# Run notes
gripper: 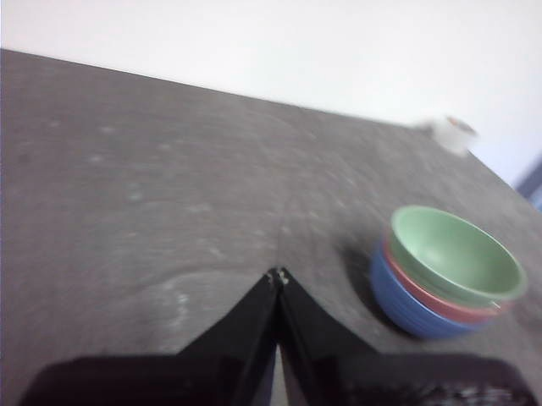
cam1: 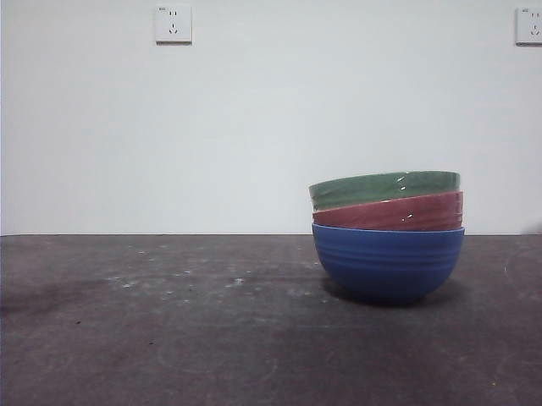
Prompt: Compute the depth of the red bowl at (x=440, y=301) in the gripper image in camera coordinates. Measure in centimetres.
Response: 38.9

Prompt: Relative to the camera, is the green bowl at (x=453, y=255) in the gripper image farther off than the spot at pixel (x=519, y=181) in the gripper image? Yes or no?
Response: No.

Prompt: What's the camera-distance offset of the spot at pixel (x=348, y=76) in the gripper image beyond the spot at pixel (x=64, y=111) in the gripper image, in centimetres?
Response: 35.3

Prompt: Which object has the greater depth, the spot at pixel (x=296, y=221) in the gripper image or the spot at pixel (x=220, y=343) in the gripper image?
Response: spot at pixel (x=296, y=221) in the gripper image

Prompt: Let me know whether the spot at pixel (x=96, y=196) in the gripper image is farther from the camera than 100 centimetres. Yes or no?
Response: No.

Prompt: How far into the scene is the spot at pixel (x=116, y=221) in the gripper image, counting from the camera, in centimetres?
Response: 43.1

